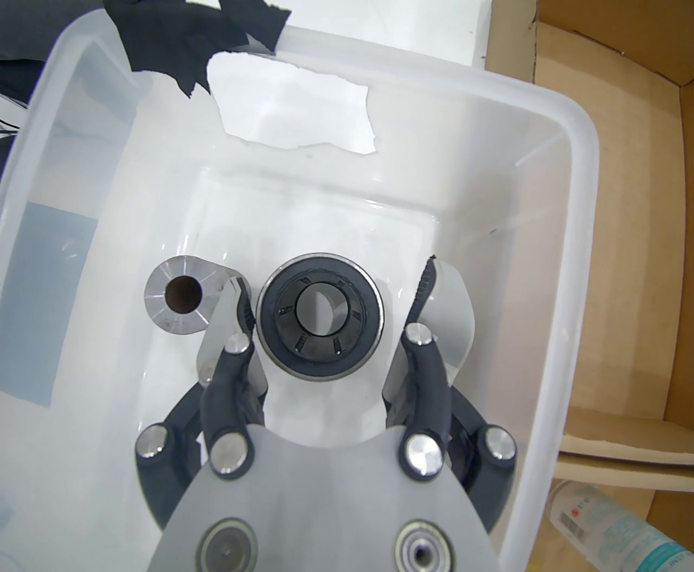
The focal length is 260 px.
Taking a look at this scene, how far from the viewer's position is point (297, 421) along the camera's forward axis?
0.167m

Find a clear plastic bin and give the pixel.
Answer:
(574, 227)

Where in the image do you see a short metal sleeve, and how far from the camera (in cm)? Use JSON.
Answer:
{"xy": [156, 313], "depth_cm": 12.0}

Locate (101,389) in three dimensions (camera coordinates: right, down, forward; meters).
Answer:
(-0.156, 0.075, 0.160)

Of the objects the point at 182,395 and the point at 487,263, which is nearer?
the point at 487,263

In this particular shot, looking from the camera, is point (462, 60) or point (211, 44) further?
point (462, 60)

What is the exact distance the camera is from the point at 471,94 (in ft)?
0.283

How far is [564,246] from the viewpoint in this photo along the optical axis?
0.271 feet

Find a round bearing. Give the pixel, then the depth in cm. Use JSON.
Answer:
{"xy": [288, 338], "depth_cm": 10.4}

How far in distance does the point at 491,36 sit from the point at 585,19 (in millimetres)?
91

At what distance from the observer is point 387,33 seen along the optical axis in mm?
193

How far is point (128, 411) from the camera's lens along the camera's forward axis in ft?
0.529

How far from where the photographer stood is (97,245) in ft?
0.544

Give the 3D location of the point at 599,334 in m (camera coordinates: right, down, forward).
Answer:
(0.190, 0.043, 0.175)

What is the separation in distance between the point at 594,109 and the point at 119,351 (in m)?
0.400

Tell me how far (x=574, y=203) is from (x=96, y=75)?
184 mm

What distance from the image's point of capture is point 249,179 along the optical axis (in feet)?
0.582

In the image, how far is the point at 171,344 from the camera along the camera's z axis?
0.167 m

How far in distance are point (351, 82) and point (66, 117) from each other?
0.105 meters

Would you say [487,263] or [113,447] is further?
[113,447]
